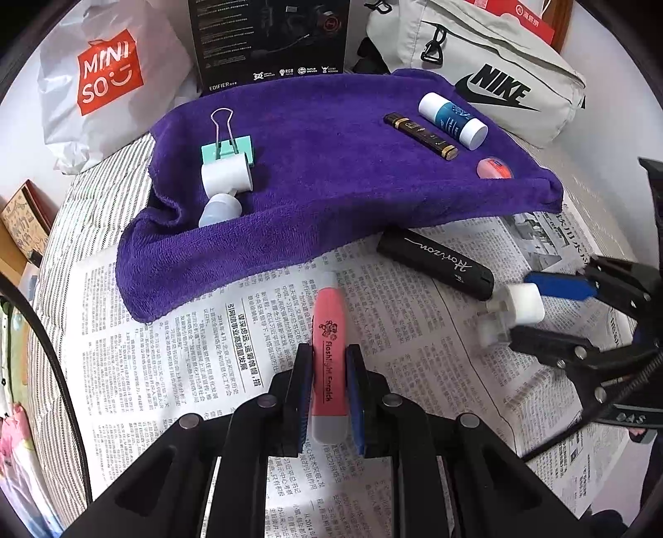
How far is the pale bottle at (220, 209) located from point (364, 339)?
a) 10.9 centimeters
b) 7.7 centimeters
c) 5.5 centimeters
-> a
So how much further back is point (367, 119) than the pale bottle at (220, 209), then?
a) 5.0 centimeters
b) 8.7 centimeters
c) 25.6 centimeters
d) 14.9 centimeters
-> b
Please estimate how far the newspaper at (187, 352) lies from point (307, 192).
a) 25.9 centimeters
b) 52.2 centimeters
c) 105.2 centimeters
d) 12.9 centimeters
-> d
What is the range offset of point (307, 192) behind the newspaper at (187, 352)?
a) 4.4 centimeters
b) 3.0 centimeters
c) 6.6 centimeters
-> a
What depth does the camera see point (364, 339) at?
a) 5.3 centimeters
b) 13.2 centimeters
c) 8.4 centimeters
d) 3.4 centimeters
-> b
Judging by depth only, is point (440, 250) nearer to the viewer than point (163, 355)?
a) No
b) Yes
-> a
